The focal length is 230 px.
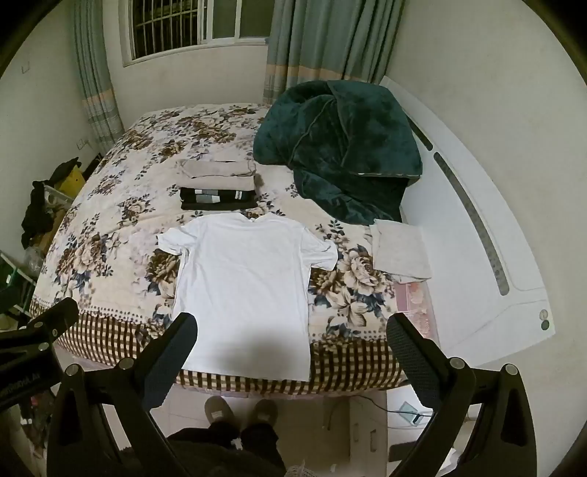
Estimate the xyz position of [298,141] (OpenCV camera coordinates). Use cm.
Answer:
(4.0, -51.8, 99.3)

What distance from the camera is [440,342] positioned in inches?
27.70

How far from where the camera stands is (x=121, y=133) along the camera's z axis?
1669 mm

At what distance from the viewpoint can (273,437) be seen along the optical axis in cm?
72.6

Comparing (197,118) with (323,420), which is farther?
(197,118)

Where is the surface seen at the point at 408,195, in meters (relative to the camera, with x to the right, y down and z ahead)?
(0.612, -0.291, 1.046)

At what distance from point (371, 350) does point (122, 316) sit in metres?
0.87

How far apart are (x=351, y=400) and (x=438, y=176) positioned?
3.892 ft

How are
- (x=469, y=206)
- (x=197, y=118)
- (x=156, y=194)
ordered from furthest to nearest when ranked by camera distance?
(x=197, y=118)
(x=156, y=194)
(x=469, y=206)

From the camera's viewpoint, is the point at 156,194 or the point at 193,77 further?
the point at 193,77

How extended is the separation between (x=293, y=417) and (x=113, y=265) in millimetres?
1089

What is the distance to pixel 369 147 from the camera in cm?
92.3

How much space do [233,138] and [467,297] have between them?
1406mm

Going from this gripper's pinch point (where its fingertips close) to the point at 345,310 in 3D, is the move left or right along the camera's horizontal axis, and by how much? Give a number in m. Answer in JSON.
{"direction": "right", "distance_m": 0.189}

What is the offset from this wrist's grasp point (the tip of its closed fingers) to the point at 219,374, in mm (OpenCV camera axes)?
(-214, 335, 459)

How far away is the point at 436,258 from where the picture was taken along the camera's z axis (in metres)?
0.83

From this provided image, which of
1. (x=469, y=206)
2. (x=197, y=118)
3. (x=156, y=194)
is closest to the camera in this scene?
(x=469, y=206)

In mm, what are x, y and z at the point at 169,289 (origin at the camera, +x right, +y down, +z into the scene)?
(-421, 135, 708)

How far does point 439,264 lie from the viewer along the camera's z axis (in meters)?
0.81

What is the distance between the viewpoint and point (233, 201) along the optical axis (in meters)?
0.91

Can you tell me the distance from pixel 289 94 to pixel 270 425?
5.795ft

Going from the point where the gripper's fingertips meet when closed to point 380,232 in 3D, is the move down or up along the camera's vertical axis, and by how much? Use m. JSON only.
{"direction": "up", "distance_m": 0.114}

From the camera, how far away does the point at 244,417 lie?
0.90 meters

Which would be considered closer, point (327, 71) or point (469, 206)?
point (469, 206)

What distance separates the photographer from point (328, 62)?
1.29 m

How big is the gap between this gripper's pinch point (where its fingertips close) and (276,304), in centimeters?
61.1

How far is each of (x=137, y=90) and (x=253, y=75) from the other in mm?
1156
